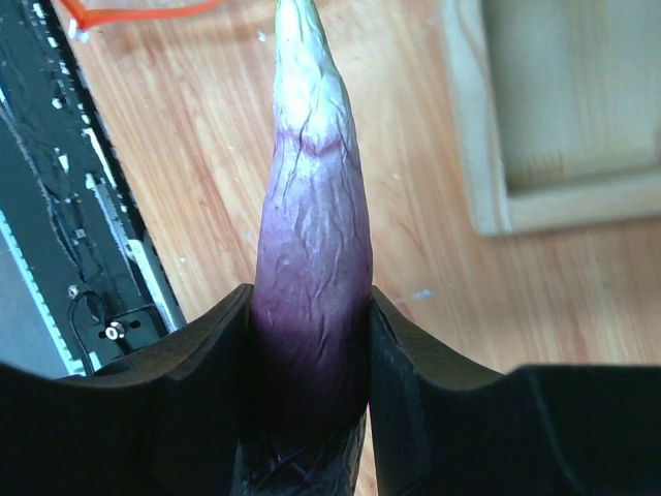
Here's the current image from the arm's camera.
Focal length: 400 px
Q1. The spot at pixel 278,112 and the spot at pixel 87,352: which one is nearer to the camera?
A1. the spot at pixel 278,112

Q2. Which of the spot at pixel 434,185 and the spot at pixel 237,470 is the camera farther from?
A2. the spot at pixel 434,185

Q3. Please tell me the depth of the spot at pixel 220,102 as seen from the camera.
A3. approx. 26.5 centimeters

